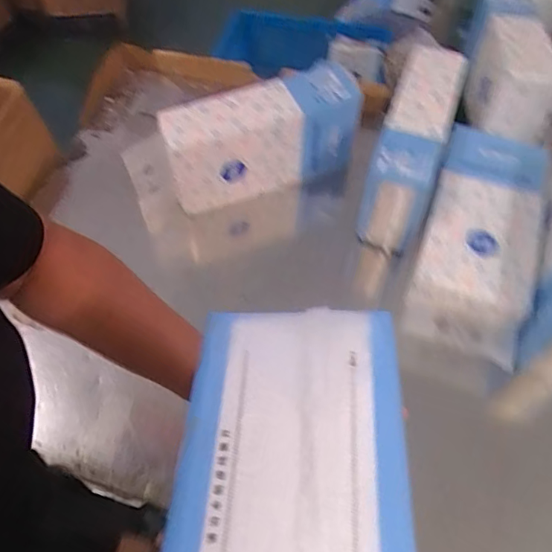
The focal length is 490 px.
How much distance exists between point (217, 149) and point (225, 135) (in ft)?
0.082

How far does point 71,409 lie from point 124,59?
0.712 m

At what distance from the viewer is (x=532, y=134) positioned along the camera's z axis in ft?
2.718

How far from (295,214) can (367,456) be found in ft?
2.451

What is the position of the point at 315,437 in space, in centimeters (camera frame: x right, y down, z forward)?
(1.5, 6.2, 18.9)

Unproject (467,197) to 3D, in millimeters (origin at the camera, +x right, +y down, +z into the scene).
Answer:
(297, -121, 766)

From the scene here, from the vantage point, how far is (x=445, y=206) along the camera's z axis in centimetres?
75.9

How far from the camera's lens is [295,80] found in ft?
2.611

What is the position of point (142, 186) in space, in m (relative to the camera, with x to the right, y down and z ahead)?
(-0.210, -0.141, 0.777)

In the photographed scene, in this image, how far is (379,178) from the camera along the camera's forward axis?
2.332 ft

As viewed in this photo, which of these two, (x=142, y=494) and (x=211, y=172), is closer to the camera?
(x=142, y=494)

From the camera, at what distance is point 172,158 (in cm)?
74.1

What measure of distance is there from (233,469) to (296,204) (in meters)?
0.756

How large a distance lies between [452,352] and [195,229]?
47.3 centimetres

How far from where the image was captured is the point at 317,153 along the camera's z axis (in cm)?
85.0

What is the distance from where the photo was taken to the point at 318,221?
35.42 inches

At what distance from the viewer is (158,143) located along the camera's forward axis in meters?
0.734

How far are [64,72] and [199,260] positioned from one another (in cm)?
151.5

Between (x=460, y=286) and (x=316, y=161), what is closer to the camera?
(x=460, y=286)

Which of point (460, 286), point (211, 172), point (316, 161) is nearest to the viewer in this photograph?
point (460, 286)

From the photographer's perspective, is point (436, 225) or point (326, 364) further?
point (436, 225)

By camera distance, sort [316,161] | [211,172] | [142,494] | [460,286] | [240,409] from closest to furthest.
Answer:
1. [240,409]
2. [142,494]
3. [460,286]
4. [211,172]
5. [316,161]

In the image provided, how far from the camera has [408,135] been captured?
0.728 m
